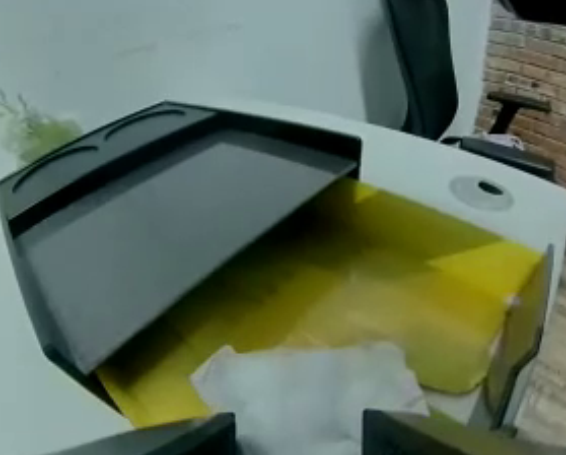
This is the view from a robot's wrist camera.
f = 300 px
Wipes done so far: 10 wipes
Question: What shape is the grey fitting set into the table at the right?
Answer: Round

Question: Which is closest to the camera between the point at (x=453, y=92) and the point at (x=122, y=232)? Return JSON.
Answer: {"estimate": "point at (x=122, y=232)"}

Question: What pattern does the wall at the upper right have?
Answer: It has a brick pattern with rows of rectangular blocks.

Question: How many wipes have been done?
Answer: 10 wipes have been done so far.

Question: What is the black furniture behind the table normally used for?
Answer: Sitting on

